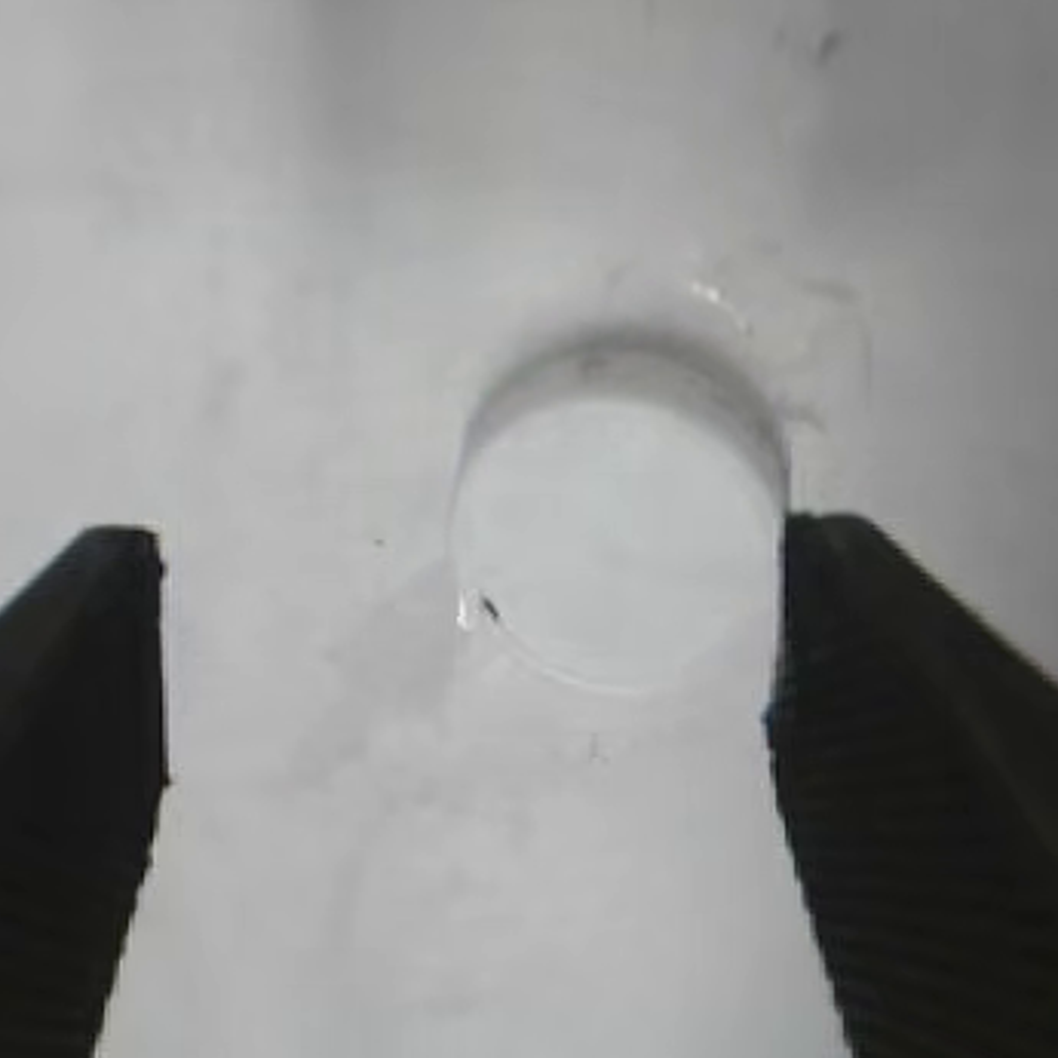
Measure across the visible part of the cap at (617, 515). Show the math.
Real size ≈ 4.0 cm
Edges: (605, 687), (629, 347)
Size in pixels = √((629 − 605)² + (687 − 347)²) = 341 px
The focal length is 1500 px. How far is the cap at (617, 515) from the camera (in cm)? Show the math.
Distance from the camera = focal length × real size ÷ size in pixels = 1500 × 4.0 ÷ 341 = 17.6 cm
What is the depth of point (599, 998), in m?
0.201
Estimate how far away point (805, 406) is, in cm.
16.6
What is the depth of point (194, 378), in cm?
17.7
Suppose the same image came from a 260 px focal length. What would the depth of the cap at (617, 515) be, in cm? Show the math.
Distance from the camera = focal length × real size ÷ size in pixels = 260 × 4.0 ÷ 341 = 3.0 cm
